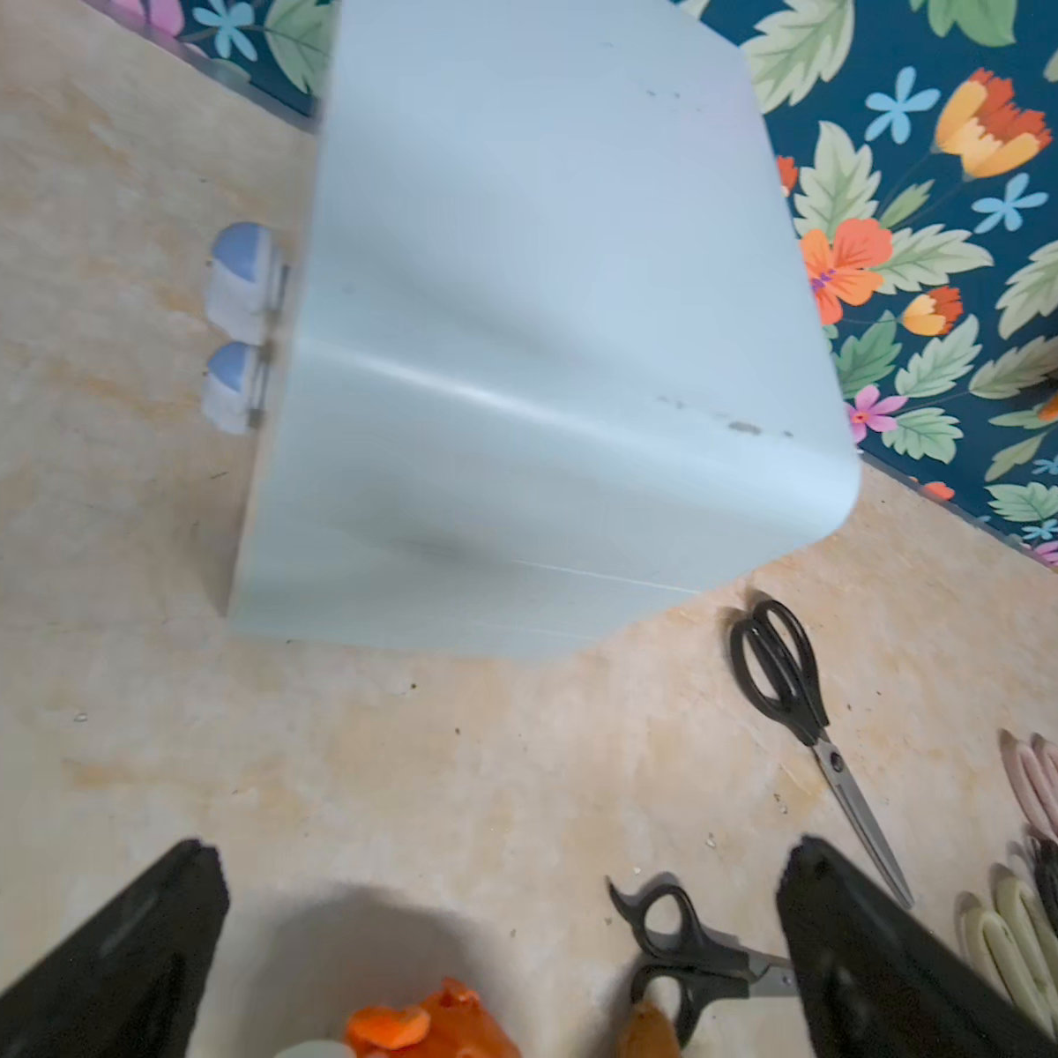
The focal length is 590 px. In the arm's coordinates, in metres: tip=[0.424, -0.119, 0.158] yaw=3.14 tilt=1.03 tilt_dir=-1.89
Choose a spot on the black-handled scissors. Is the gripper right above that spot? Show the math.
Black-handled scissors: at (718, 972)
Going straight down, the gripper lands at: (325, 867)
Gap right in the picture: about 0.172 m
Gap up in the picture: about -0.039 m
Picture right, in the arm's axes = (cos(yaw), sin(yaw)) = (cos(3.14), sin(3.14)) = (-1.000, 0.002)
Picture up, in the arm's axes = (-sin(yaw), cos(yaw)) = (-0.002, -1.000)
Move = gap right * picture right + gap up * picture up = 0.172 * (-1.000, 0.002) + (-0.039) * (-0.002, -1.000) = (-0.172, 0.039) m
Goal = tip + move = (0.424, -0.119) + (-0.172, 0.039) = (0.252, -0.080) m
Distance to move = sqrt((-0.172)^2 + 0.039^2) = 0.176 m
Lined up (within 0.02 m)? 0.176 >= 0.02, so no
